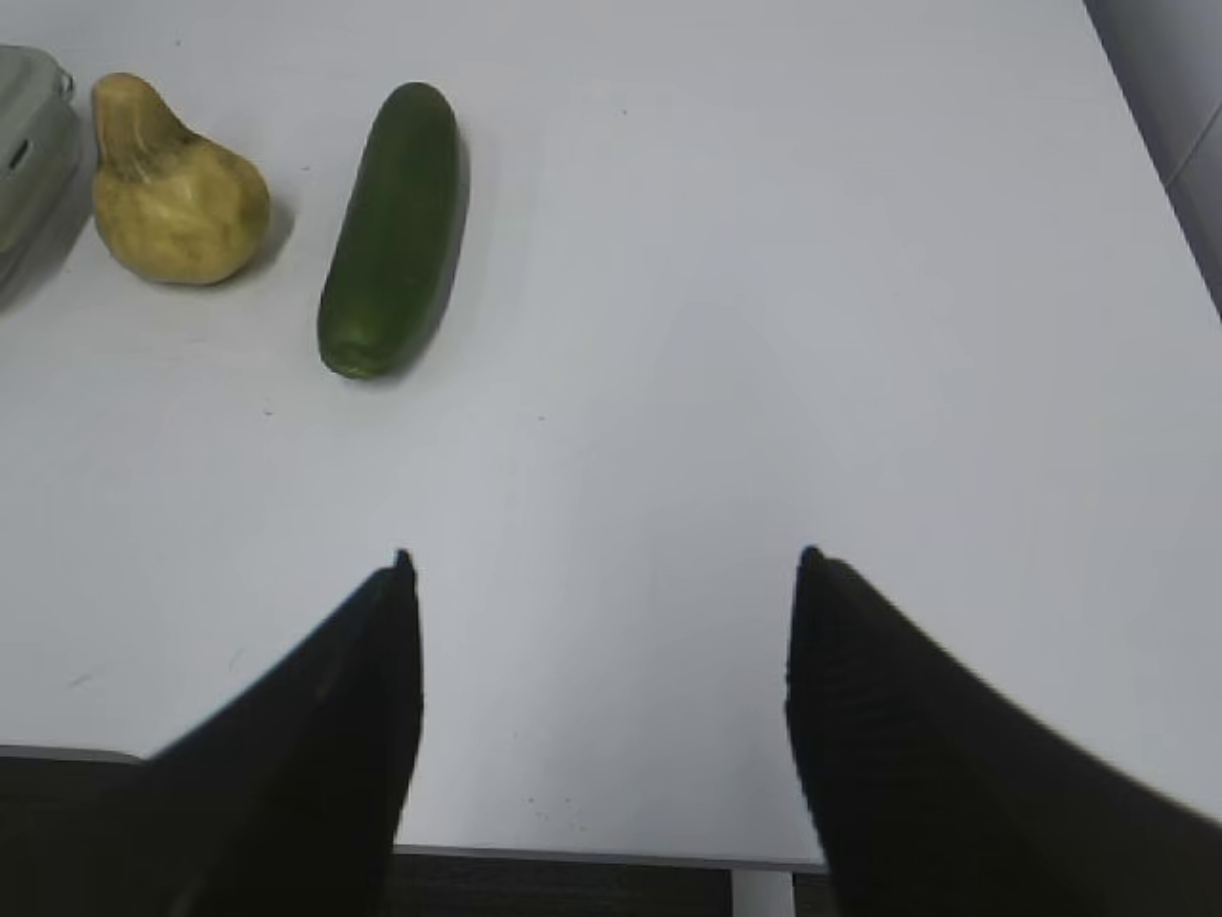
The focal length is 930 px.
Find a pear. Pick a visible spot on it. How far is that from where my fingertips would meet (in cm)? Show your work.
Where the fingertips would meet: at (606, 620), depth: about 12.1 cm
Pear: at (176, 197), depth: about 39.0 cm
Ahead = object depth - fingertip depth = 39.0 - 12.1 = 26.9 cm
Right of the fingertips: about -18.0 cm
Down from the fingertips: about -11.9 cm
Total distance = sqrt(ahead^2 + right^2 + down^2) = sqrt(26.9^2 + (-18.0)^2 + (-11.9)^2) = 34.5 cm
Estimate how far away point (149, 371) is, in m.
0.41
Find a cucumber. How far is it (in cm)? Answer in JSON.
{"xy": [390, 226], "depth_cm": 40.3}
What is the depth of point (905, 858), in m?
0.08
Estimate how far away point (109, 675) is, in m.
0.33
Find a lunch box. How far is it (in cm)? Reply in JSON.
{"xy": [27, 165], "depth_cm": 40.9}
